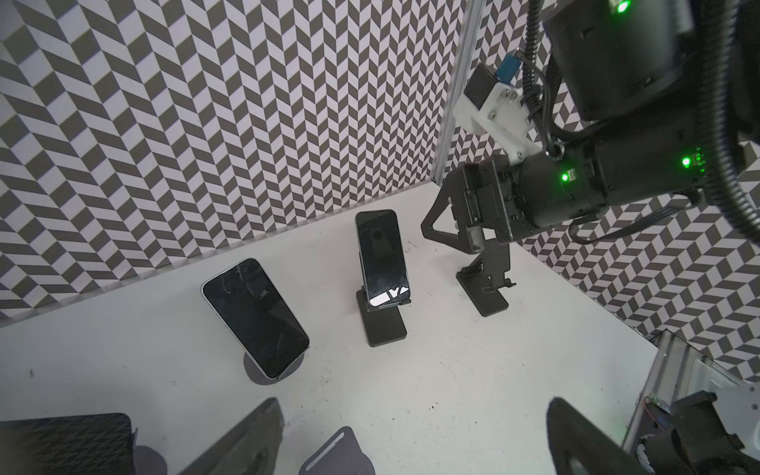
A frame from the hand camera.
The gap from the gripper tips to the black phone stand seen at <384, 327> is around 15.3in.
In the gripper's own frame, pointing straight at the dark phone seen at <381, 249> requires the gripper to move down.
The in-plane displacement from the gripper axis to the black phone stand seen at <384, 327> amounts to 1.3in left and 9.3in down.
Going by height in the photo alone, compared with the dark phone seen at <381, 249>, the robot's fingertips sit lower.
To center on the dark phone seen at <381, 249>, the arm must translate left.
